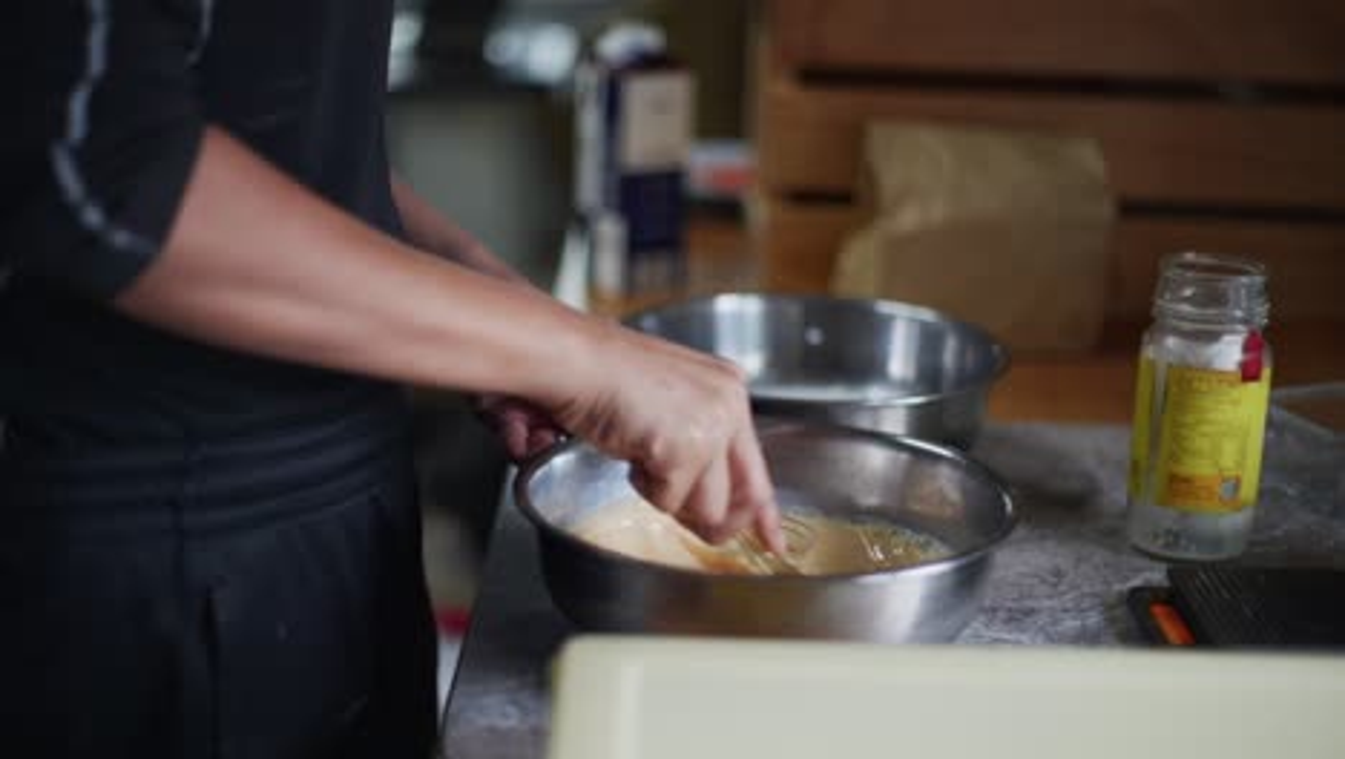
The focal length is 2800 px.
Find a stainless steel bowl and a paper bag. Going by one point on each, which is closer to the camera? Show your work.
Stainless steel bowl: pixel (780, 602), depth ≈ 131.8 cm
Paper bag: pixel (987, 231), depth ≈ 208.9 cm
Depths: 131.8 < 208.9
Closer to the camera: stainless steel bowl
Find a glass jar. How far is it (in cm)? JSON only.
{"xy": [1199, 409], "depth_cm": 153.3}
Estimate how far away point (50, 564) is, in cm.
140.1
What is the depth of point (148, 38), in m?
1.231
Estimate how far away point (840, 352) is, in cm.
187.6
